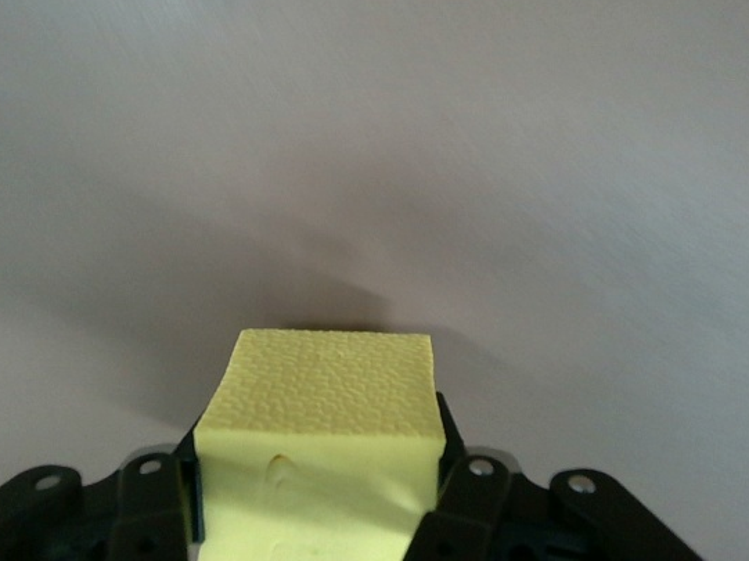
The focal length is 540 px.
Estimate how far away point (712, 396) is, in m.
0.21
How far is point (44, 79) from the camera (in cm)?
17.5
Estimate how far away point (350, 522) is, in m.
0.12
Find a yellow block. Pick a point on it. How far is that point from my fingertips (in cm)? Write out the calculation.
Where the fingertips would meet: pixel (329, 437), depth ~ 16.4 cm
Yellow block: pixel (320, 435), depth ~ 11.7 cm
Ahead = object depth - fingertip depth = 11.7 - 16.4 = -4.7 cm
Right of the fingertips ~ 0.1 cm
Down from the fingertips ~ -1.8 cm
Total distance = sqrt(ahead**2 + right**2 + down**2) = sqrt((-4.7)**2 + 0.1**2 + (-1.8)**2) = 5.0 cm
